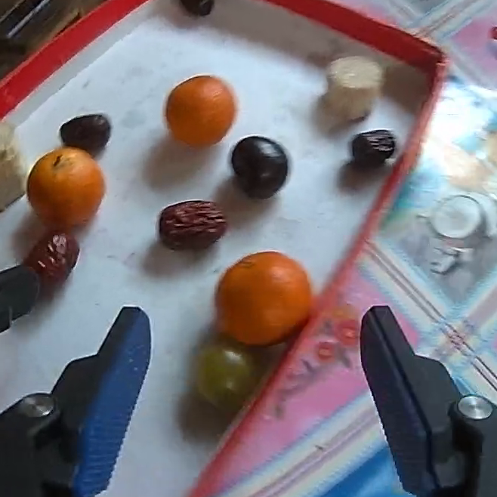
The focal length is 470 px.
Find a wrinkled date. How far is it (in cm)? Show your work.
Pixel: (189, 223)
Opposite edges: (158, 225), (226, 225)
Apparent size = 226 − 158 = 68 px
True size ≈ 2.8 cm
Distance from the camera = focal length × true size / apparent size = 470 × 2.8 / 68 = 19.4 cm
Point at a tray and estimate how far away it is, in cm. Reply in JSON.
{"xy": [268, 38], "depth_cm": 28.4}
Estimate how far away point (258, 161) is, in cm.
20.3
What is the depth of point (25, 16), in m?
0.865
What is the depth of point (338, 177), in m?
0.224
